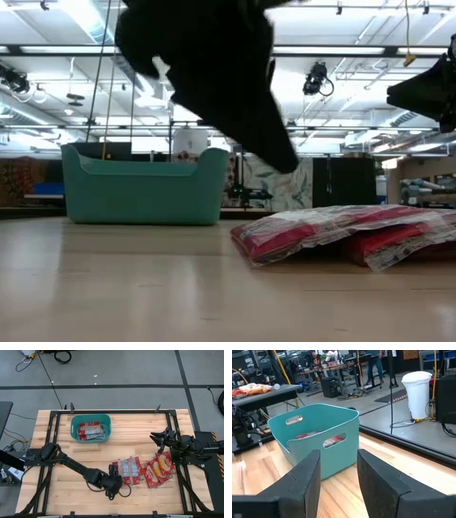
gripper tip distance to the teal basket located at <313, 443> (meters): 0.268
